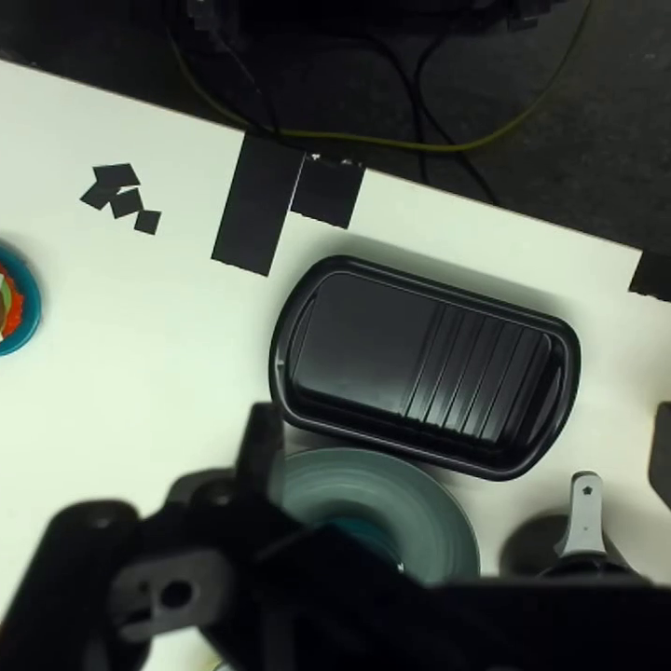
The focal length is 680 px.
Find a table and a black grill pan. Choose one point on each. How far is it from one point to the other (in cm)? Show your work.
Table: at (106, 402), depth: about 61.0 cm
Black grill pan: at (427, 363), depth: about 59.3 cm
Offset in the image plane: about 28.6 cm
Depth offset = 61.0 - 59.3 = 1.7 cm
Distance = sqrt(offset in the image plane^2 + depth offset^2) = sqrt(28.6^2 + 1.7^2) = 28.7 cm
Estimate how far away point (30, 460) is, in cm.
62.7
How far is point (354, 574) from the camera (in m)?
0.089
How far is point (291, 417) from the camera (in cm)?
58.2
